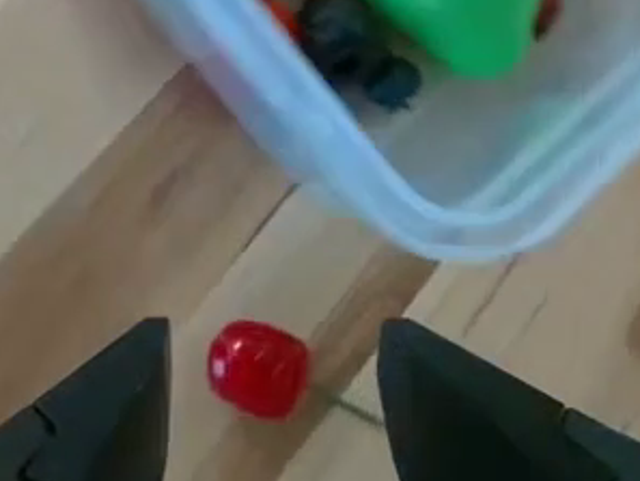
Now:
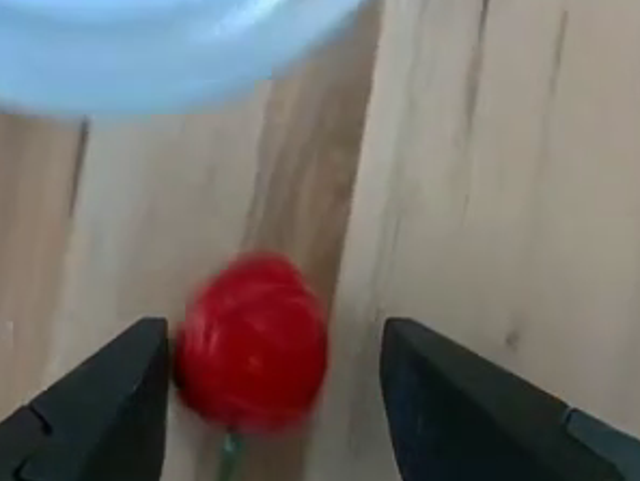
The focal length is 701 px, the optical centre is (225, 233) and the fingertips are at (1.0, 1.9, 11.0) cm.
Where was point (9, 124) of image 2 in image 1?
[241, 176]
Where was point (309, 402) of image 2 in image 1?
[284, 416]
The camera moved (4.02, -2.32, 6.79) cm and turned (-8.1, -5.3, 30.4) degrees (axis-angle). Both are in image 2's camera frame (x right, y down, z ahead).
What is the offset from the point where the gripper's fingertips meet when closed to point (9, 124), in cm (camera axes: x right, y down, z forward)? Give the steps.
Match in image 1: (241, 176)
Lens distortion: small
Corrected for the turn = (241, 176) rotated by (8.1, 5.3, -30.4) degrees = (246, 61)
Shift in x = 246 - 9 = 237 px
Pixels from centre = 246 - 225 = 21 px
Depth = (focal length * move right - pixels from centre * move ahead) / shift = (701 * 4.02 - 21 * 6.79) / 237 = (2818.02 - 142.59) / 237 = 2675.43 / 237 = 11.3 cm
Right of the camera = (x - centre x) * depth / focal length = (9 - 225) * 11.3 / 701 = -3.5 cm
Down from the camera = (y - centre y) * depth / focal length = (124 - 233) * 11.3 / 701 = -1.8 cm
From the fingertips = (right, down, depth) - fingertips = (-3.5, -1.8, 11.3) - (1.0, 1.9, 11.0) = (-4.5, -3.7, 0.3) cm
Between the fingers? no
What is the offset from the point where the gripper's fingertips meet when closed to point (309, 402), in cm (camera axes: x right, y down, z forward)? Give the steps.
Match in image 1: (284, 416)
Lens distortion: small
Corrected for the turn = (284, 416) rotated by (8.1, 5.3, -30.4) degrees = (404, 249)
Shift in y = 249 - 402 = -153 px
Pixels from centre = 249 - 233 = 16 px
Depth = (focal length * move down - pixels from centre * move ahead) / shift = (701 * (-2.32) - 16 * 6.79) / (-153) = (-1626.32 - 108.64) / (-153) = -1734.96 / (-153) = 11.3 cm
Right of the camera = (x - centre x) * depth / focal length = (309 - 225) * 11.3 / 701 = 1.4 cm
Down from the camera = (y - centre y) * depth / focal length = (402 - 233) * 11.3 / 701 = 2.7 cm
From the fingertips = (right, down, depth) - fingertips = (1.4, 2.7, 11.3) - (1.0, 1.9, 11.0) = (0.4, 0.8, 0.3) cm
Between the fingers? yes
